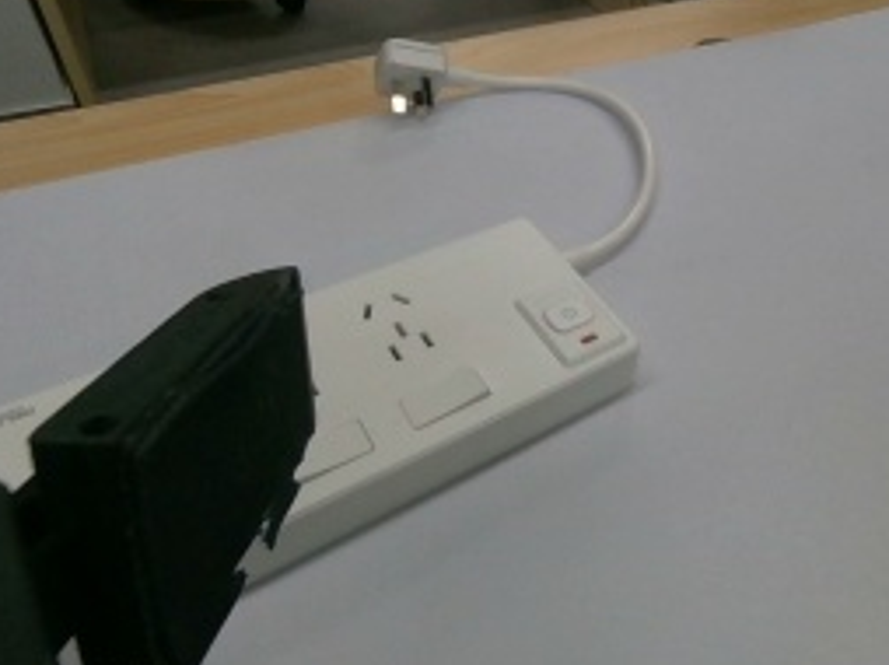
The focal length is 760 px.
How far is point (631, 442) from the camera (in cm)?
28.7
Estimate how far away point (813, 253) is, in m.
0.372
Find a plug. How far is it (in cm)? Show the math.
Pixel: (411, 61)
Edge pixels: (376, 77), (446, 77)
Size in the image = 446 - 376 = 70 px
Physical size ≈ 3.8 cm
Depth = focal length * physical size / size in the image = 760 * 3.8 / 70 = 41.3 cm
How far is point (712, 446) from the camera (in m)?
0.289
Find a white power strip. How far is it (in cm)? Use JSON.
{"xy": [470, 344], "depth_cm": 28.2}
